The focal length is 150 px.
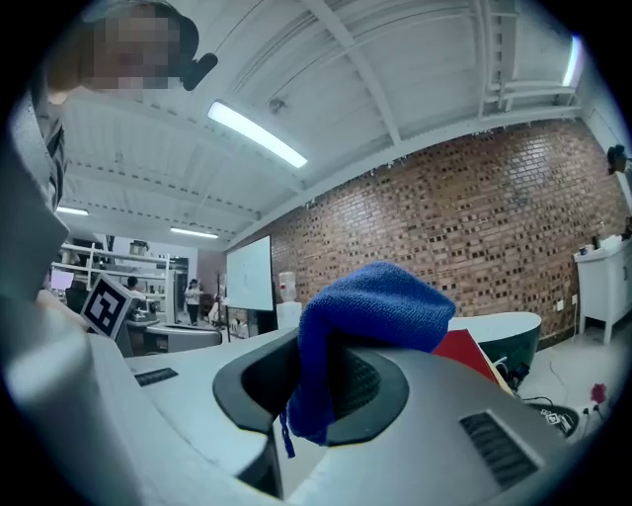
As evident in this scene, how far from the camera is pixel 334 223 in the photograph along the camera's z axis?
2.361 m

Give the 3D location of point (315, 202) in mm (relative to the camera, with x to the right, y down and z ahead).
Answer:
(63, -929, 2706)

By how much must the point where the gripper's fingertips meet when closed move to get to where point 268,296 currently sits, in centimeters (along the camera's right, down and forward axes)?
(-56.5, 53.5, 174.6)

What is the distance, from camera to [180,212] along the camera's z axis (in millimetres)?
3387

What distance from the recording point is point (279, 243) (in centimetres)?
321.0

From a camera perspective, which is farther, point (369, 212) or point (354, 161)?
point (354, 161)

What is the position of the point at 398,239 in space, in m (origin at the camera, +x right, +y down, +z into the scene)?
(1.073, -0.151, 1.698)

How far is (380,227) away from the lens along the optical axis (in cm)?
187.0

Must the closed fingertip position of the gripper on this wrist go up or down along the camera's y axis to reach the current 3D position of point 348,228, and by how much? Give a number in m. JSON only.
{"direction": "up", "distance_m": 0.399}

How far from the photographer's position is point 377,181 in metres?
1.976

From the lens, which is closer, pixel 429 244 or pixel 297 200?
pixel 429 244

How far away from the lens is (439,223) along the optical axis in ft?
4.592

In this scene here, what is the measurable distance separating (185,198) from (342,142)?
3.502 m

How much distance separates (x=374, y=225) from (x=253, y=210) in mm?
3342

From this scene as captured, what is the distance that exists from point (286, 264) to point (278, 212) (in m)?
1.279

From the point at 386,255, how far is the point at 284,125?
2.274 meters

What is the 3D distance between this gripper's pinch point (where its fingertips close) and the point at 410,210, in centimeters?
205.9

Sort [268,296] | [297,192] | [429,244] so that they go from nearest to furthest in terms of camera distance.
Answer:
[429,244], [268,296], [297,192]

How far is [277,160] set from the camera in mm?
2383

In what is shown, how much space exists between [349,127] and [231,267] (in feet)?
10.008

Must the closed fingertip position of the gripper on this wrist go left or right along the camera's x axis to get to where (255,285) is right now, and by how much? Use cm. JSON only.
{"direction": "left", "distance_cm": 81.4}

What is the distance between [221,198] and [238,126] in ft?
8.000

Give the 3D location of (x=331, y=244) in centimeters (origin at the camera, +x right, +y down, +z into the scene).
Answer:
(30.3, -11.3, 234.0)

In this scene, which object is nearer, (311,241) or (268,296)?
(268,296)

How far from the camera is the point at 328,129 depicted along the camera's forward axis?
1858mm

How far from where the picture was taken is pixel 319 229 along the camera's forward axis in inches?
100.21

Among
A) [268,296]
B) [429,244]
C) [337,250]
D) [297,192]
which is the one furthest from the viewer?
[297,192]
